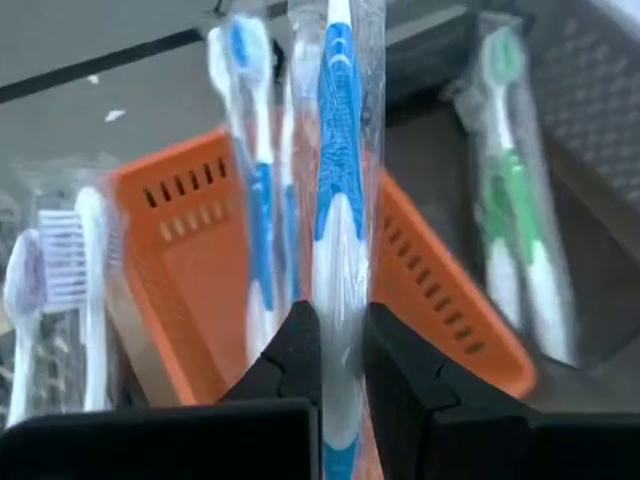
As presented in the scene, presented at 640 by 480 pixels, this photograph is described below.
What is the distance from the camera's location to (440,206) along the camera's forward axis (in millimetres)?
252

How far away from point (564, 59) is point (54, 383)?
288mm

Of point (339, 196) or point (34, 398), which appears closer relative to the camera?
point (339, 196)

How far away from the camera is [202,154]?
18.8 cm

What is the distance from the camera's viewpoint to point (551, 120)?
10.60 inches

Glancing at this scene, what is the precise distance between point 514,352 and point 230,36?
0.547 feet

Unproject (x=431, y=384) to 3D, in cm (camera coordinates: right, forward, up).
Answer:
(1.7, 6.7, -2.2)

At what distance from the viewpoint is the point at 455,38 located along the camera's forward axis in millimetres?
241

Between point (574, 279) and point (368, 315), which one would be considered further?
point (574, 279)

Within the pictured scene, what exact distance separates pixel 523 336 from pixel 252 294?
5.09 inches

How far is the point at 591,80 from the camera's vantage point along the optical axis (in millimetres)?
239

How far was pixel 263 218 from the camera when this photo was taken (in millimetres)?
169

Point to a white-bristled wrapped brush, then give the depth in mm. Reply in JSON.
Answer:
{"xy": [72, 294], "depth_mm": 128}

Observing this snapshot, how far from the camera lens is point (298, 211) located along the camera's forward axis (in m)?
0.177

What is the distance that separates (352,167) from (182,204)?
4.88 inches

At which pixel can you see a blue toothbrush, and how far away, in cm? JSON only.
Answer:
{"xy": [338, 174], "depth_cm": 10.2}

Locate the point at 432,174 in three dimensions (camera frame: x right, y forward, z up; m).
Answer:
(0.067, 0.262, 0.040)

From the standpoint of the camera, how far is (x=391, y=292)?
214 mm

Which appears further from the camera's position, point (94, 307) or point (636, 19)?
point (636, 19)
